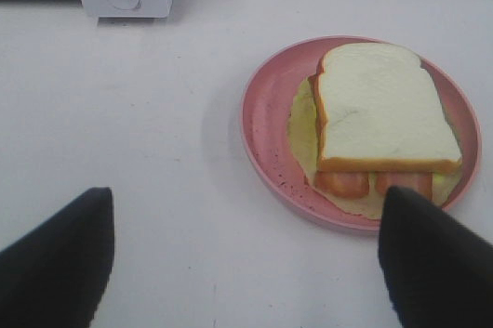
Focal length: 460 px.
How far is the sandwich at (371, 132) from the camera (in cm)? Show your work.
Actual span ≈ 12.8 cm
Endpoints: (298, 163), (440, 104)
Span in the image = √((440 − 298)² + (163 − 104)²) = 154 px
Depth = focal length × actual span / span in the image = 460 × 12.8 / 154 = 38.2 cm
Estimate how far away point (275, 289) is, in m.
0.350
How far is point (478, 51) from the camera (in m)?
0.513
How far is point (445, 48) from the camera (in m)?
0.515
